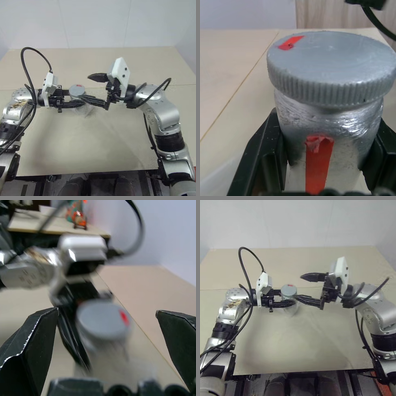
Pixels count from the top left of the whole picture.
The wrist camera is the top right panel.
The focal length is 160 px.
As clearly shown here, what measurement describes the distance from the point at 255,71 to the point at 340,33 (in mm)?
367

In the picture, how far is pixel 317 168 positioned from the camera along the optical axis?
0.066 meters

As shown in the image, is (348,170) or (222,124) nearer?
(348,170)

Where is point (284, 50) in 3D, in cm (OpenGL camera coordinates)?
(-0.5, 1.8, -6.2)

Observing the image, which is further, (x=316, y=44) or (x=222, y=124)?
(x=222, y=124)

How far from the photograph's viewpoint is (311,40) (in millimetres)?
69

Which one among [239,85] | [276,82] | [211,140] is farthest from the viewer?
[239,85]

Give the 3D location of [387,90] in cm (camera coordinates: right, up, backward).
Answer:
(3.1, 0.3, -5.4)

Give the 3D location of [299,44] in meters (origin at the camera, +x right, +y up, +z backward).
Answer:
(0.001, 0.022, -0.066)

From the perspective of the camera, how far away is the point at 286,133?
0.065 metres

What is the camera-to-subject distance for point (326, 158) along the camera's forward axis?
62mm

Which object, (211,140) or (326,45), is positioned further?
(211,140)

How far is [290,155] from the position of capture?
0.071 meters

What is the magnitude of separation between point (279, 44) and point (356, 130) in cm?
4.4

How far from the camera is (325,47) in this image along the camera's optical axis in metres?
0.064

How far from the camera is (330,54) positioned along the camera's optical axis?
0.196ft

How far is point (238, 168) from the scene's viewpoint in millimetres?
58

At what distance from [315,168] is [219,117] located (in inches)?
10.81

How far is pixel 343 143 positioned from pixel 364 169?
0.085 ft

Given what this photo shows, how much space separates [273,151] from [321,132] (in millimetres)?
19

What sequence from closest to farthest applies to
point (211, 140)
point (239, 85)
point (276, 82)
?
1. point (276, 82)
2. point (211, 140)
3. point (239, 85)

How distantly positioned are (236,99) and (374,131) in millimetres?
315

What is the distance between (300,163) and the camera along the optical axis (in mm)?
69
